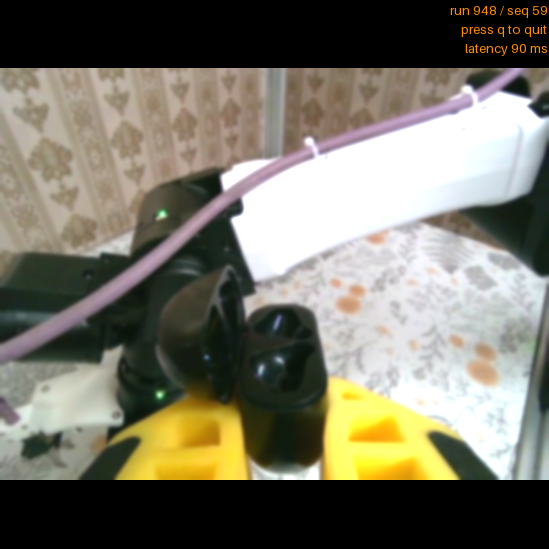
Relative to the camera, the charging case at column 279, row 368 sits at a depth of 8.1 cm.
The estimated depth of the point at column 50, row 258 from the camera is 20.7 cm.
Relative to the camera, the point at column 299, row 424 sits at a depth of 6.7 cm.
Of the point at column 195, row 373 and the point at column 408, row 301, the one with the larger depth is the point at column 408, row 301.
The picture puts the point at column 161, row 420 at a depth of 6.8 cm.
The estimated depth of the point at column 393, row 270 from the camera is 60.7 cm.
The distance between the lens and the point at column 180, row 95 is 69.1 cm.
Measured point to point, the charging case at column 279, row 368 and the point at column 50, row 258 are 19.3 cm apart.
